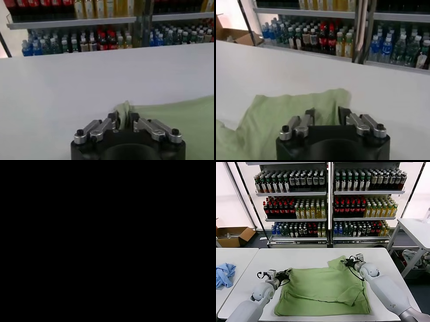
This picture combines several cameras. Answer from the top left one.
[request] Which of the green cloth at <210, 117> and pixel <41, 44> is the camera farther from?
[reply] pixel <41, 44>
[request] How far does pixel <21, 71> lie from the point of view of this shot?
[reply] about 357 millimetres
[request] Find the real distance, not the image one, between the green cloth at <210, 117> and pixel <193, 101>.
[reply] about 39 millimetres
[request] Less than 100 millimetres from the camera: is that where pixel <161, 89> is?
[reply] no
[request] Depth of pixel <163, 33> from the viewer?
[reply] about 1209 millimetres
